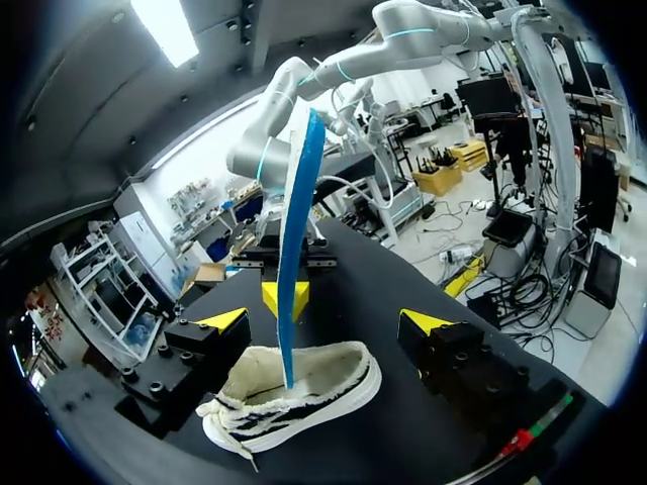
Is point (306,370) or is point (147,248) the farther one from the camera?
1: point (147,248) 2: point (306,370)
1
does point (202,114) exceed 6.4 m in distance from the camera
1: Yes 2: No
2
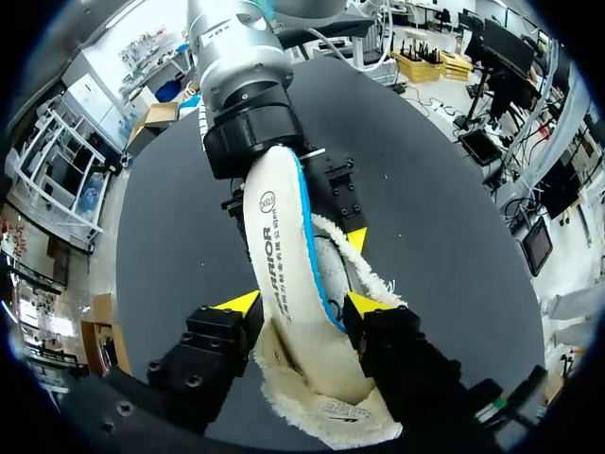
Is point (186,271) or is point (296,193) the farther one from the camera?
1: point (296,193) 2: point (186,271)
2
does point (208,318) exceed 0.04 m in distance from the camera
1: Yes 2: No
1
